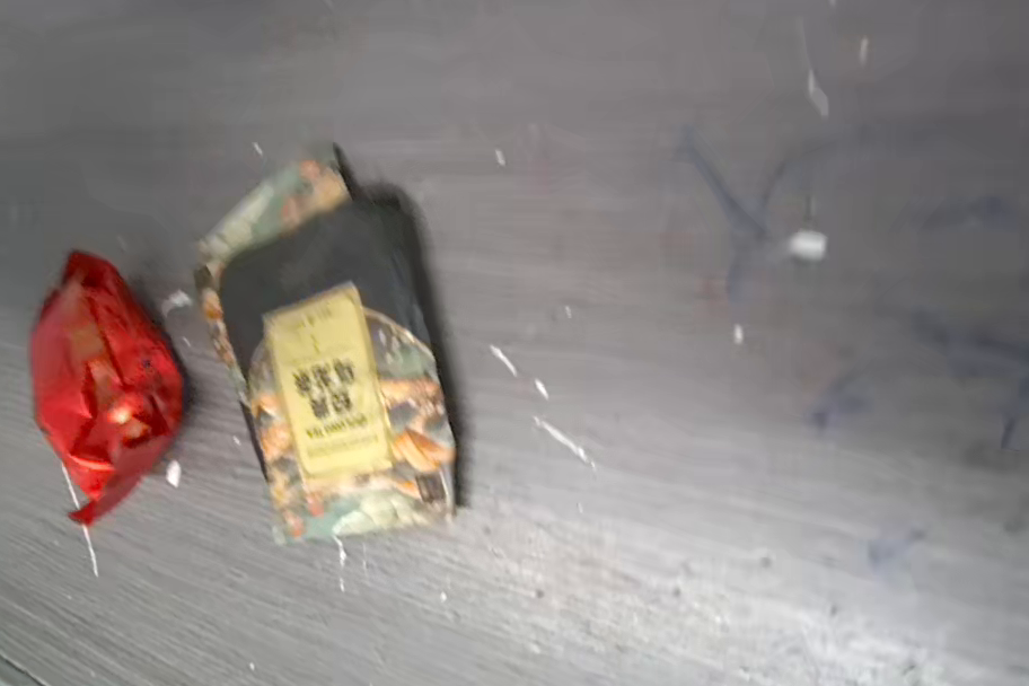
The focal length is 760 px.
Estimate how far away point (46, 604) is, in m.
0.358
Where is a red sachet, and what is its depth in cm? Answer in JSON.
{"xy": [103, 362], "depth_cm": 26.5}
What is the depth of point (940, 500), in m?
0.157
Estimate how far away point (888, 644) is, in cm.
16.5
